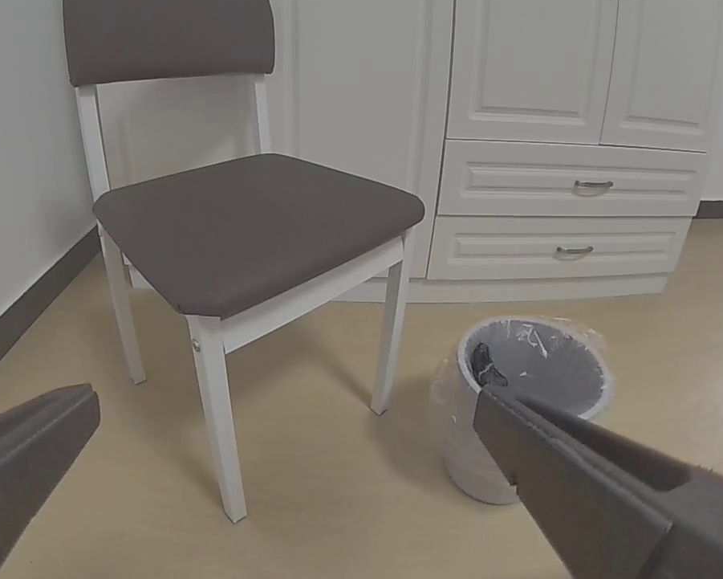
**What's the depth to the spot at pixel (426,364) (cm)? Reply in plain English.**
The distance from the camera to the spot at pixel (426,364) is 95.3 centimetres.

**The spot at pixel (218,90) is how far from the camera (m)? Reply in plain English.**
Along the camera's viewing axis, the spot at pixel (218,90) is 0.771 metres out.

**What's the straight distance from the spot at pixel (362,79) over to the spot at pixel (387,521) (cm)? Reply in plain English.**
The actual distance between the spot at pixel (362,79) and the spot at pixel (387,521) is close to 80.9 centimetres.

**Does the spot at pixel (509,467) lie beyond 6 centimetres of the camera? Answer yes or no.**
yes

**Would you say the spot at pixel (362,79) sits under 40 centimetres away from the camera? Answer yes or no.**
no

